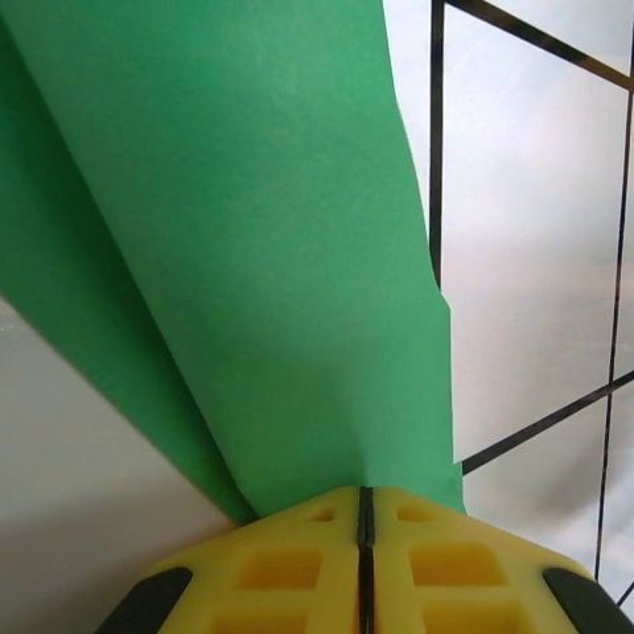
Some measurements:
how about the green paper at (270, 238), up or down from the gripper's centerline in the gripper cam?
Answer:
Up.
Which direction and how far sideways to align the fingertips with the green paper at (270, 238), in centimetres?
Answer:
From here, 1.4 centimeters to the left.
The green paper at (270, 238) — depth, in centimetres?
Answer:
About 7.3 centimeters.
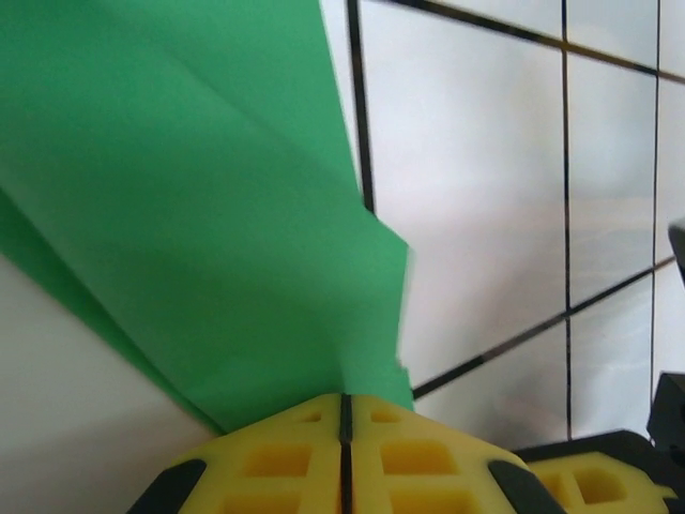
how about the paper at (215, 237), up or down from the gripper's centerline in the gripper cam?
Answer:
Up.
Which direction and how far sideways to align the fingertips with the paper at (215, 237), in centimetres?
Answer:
From here, 2.4 centimeters to the left.
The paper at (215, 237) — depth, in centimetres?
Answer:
About 7.6 centimeters.
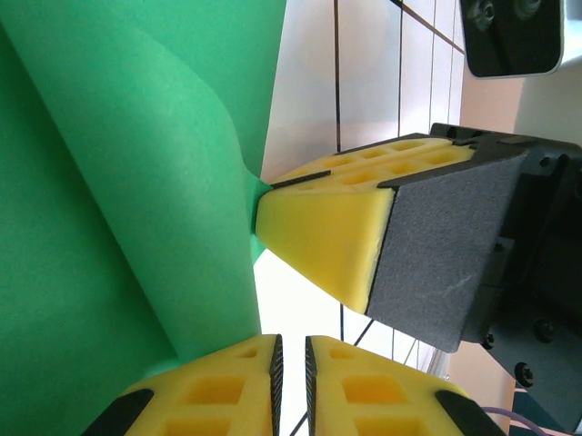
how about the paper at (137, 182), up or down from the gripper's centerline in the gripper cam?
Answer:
Up.
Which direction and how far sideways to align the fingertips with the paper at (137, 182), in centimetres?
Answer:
From here, 2.8 centimeters to the left.
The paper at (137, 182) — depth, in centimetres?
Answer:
About 6.2 centimeters.
